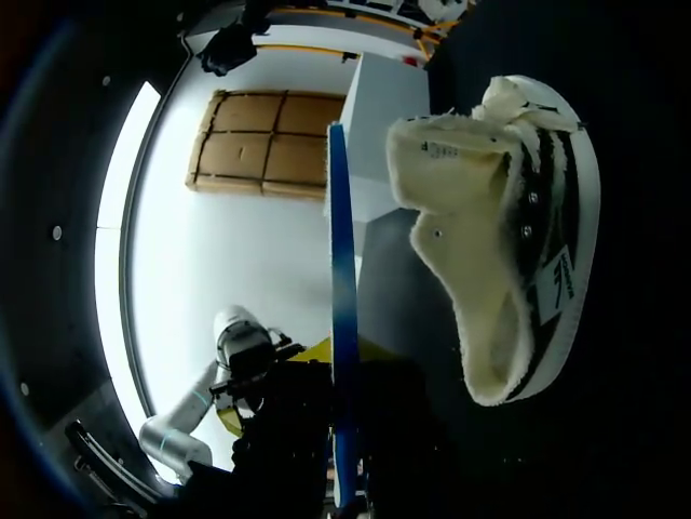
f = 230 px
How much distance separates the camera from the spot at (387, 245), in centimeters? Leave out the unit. 50.9
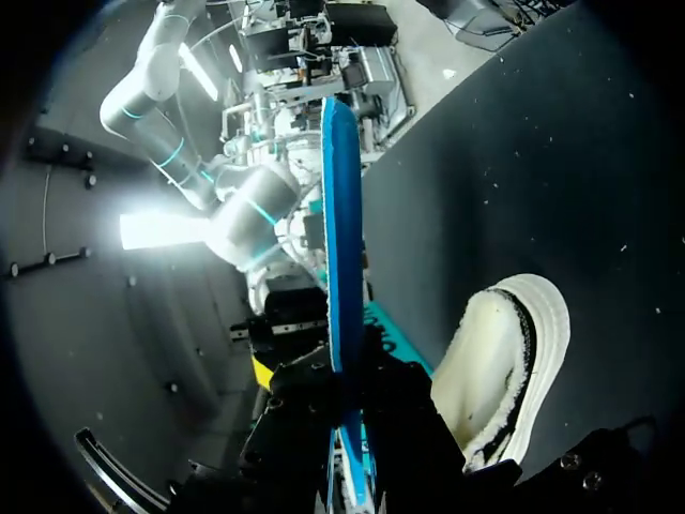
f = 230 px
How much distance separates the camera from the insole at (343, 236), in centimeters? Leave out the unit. 7.7
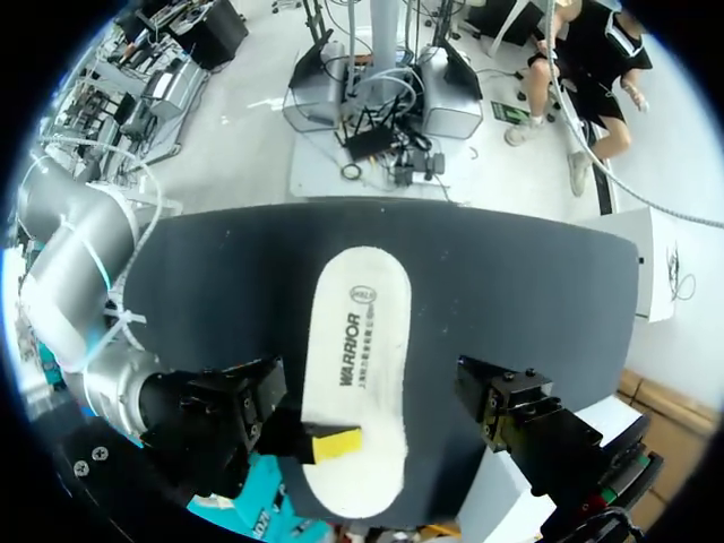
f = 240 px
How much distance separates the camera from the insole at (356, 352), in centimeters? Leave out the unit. 15.8
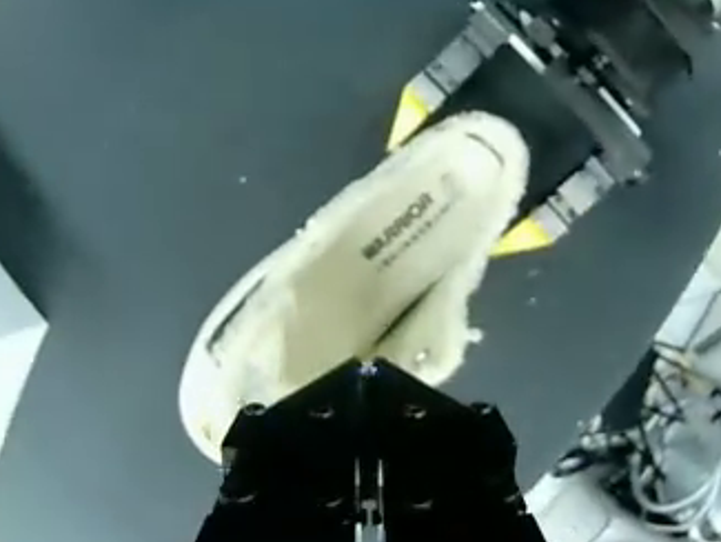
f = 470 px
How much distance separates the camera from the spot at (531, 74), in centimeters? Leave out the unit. 27.6
